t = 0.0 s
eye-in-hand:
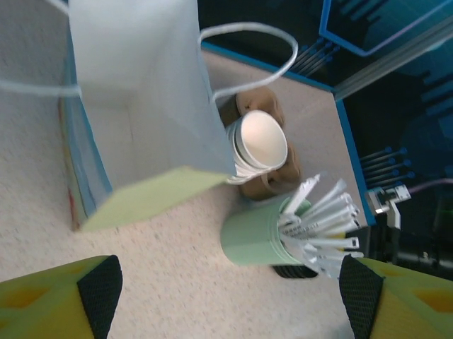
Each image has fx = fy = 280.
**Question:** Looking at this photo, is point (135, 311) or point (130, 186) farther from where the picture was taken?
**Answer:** Point (135, 311) is farther.

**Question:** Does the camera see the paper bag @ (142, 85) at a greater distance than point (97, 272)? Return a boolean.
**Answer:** true

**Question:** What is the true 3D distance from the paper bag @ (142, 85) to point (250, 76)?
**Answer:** Somewhere around 37.0 cm.

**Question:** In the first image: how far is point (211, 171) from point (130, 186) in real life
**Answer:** Close to 6.6 cm.

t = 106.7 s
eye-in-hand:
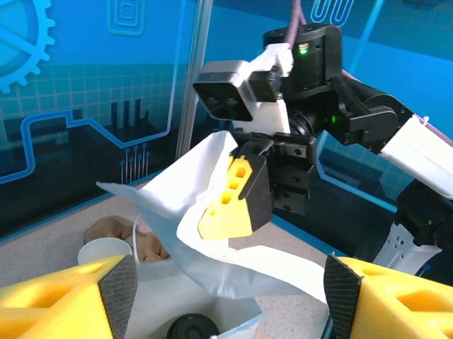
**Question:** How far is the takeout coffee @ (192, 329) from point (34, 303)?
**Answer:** Around 44.5 cm.

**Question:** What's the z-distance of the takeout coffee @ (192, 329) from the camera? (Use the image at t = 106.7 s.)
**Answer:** About 44.8 cm.

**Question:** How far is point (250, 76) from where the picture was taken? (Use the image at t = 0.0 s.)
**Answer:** It's roughly 72.3 cm from the lens.

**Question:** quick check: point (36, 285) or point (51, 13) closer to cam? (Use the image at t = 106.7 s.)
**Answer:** Point (36, 285) is nearer.

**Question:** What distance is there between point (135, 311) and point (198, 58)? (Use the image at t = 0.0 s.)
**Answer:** I get 36.8 cm.

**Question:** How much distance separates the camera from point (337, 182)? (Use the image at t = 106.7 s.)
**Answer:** It's roughly 83.6 cm from the lens.

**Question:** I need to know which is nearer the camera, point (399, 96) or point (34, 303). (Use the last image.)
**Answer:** Point (34, 303) is closest.

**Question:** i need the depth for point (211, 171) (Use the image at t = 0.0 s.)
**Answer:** Approximately 22.9 cm.

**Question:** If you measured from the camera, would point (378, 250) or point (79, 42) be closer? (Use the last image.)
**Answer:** Point (79, 42) sits closer.

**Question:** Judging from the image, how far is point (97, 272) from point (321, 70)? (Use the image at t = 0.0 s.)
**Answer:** Around 92.2 cm, point to point.

